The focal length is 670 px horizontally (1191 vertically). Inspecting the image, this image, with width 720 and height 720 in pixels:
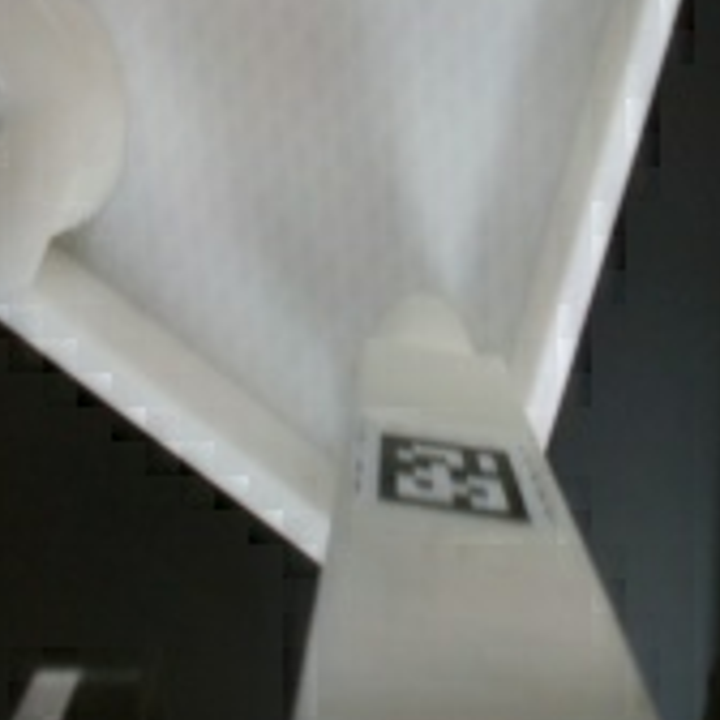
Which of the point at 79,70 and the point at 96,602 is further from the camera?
the point at 96,602

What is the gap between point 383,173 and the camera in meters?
0.179

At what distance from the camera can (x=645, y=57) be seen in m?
0.147

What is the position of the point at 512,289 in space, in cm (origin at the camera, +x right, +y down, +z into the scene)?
(4.1, -1.1, 18.1)

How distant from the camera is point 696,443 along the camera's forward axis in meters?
0.187

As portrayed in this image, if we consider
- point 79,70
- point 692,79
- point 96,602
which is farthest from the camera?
point 96,602

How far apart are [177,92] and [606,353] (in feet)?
0.399

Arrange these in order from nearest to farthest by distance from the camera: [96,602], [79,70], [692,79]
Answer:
[79,70] → [692,79] → [96,602]

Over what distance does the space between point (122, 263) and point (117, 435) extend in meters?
0.027

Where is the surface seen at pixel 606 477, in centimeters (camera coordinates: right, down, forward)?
(7.0, 1.9, 18.9)

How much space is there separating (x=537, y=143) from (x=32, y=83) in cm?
11.7

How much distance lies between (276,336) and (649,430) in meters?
0.105

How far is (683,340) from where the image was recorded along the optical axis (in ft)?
0.602

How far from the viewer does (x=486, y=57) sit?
17.4cm

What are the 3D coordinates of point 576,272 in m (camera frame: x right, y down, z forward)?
(0.050, -0.011, 0.154)

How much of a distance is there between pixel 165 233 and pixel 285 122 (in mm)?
36

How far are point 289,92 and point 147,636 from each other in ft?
0.318

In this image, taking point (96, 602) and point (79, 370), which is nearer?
point (79, 370)

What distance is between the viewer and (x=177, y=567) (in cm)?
19.6

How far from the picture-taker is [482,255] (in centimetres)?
18.0

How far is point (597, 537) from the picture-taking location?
7.54 inches

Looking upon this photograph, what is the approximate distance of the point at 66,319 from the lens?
16.7cm

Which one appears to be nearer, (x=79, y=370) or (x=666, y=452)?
(x=79, y=370)
